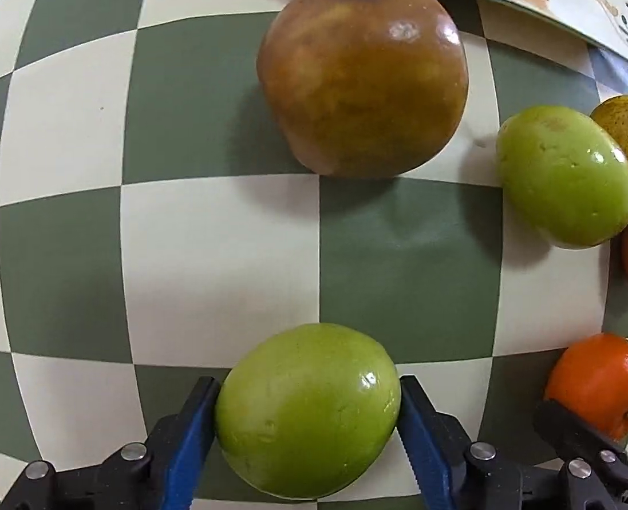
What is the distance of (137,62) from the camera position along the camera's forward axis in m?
0.121

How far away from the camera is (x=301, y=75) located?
74mm

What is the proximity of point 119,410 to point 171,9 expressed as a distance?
18.4 centimetres

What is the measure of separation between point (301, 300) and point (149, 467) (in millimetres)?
82

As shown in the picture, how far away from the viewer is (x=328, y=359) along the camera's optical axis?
93 mm

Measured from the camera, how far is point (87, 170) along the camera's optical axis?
123mm

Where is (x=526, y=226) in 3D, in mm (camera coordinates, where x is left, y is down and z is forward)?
(-95, -15, 137)

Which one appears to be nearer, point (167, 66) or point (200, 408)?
point (200, 408)

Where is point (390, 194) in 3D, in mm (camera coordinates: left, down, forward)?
(-29, -23, 132)

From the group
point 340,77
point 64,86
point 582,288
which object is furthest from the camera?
point 582,288

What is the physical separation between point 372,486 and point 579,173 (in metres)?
0.160

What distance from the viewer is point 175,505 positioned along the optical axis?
0.060 m

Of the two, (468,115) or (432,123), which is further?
(468,115)

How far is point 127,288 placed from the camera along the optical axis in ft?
0.420

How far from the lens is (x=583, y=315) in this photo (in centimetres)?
14.2

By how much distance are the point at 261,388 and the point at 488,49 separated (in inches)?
6.69

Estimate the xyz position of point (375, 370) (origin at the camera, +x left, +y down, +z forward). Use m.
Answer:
(-0.018, 0.033, 0.095)

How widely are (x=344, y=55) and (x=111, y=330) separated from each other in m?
0.133

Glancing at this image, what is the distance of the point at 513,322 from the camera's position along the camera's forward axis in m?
0.139

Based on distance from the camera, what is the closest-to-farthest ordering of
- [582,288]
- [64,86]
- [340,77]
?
[340,77], [64,86], [582,288]

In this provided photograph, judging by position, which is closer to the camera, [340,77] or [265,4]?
[340,77]

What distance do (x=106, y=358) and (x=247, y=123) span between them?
0.376ft

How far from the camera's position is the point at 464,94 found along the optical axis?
0.265 ft
